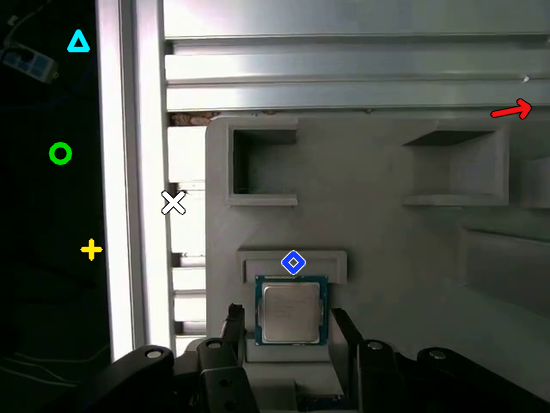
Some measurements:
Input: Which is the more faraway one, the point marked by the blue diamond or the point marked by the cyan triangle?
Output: The farther one is the point marked by the cyan triangle.
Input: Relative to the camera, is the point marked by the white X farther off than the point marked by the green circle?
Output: no
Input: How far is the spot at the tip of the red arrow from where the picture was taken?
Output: It's about 194 mm away.
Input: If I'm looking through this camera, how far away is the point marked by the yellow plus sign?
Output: The point marked by the yellow plus sign sits about 1025 mm away.
